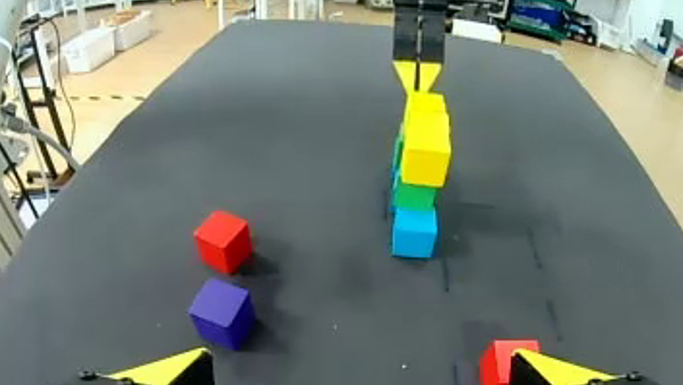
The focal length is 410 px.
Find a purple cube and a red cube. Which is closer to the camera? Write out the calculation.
Purple cube: at (223, 314), depth ≈ 22.6 cm
Red cube: at (223, 236), depth ≈ 27.3 cm
Depths: 22.6 < 27.3
Closer to the camera: purple cube
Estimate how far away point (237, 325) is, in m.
0.232
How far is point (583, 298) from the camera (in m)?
0.298
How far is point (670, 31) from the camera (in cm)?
367.6
